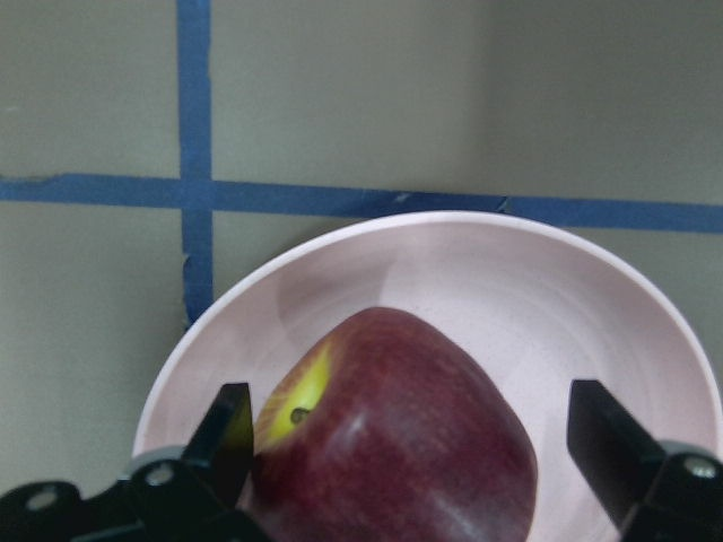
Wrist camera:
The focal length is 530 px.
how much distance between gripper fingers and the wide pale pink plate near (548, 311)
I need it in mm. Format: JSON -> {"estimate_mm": 59}
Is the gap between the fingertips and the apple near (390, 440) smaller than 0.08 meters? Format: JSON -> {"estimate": true}
